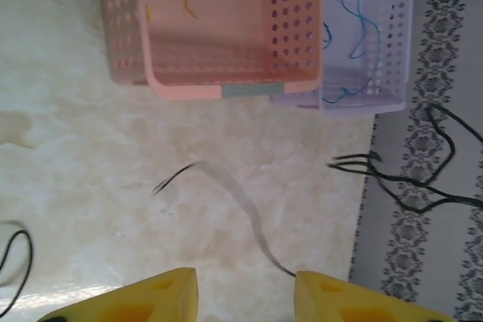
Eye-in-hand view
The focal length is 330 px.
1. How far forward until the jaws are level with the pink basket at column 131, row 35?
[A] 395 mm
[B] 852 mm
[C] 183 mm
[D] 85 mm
C
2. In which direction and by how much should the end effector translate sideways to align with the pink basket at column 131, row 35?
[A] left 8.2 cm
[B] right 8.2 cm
A
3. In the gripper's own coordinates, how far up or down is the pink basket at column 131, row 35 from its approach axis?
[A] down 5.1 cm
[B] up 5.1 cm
B
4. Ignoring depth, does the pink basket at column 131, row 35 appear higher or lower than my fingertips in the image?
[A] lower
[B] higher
B
